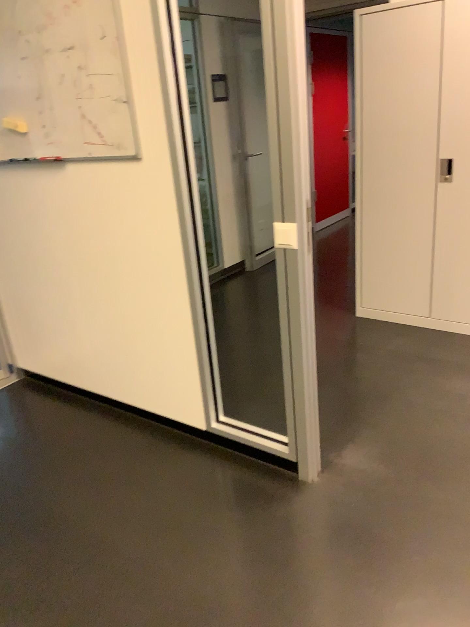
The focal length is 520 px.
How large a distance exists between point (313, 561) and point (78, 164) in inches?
72.5

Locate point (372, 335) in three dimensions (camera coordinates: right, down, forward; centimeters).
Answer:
(88, 18, 333)

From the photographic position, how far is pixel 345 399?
104 inches

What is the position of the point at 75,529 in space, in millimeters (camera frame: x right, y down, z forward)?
(-599, 843, 1981)

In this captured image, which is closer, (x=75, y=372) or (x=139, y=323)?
(x=139, y=323)

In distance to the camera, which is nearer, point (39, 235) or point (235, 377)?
point (39, 235)

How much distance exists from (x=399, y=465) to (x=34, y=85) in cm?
222

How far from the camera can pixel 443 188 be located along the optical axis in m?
3.06

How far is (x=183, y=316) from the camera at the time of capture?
220 centimetres

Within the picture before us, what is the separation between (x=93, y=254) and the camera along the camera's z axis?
2.44 m

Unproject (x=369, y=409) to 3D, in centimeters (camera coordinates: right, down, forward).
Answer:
(66, 50, 255)

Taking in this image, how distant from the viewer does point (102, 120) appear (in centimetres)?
205

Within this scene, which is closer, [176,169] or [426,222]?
[176,169]

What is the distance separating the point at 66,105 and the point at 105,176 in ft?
1.04

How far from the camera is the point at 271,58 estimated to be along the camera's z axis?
5.36 feet

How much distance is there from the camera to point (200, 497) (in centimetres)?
207

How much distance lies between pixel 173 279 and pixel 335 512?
109 centimetres

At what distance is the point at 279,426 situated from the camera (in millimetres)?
2408

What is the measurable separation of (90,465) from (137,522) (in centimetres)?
45

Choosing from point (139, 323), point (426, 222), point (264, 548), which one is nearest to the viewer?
point (264, 548)

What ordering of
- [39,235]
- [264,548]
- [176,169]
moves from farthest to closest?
[39,235], [176,169], [264,548]

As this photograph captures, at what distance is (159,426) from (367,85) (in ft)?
7.43

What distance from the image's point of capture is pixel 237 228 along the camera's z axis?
16.1ft
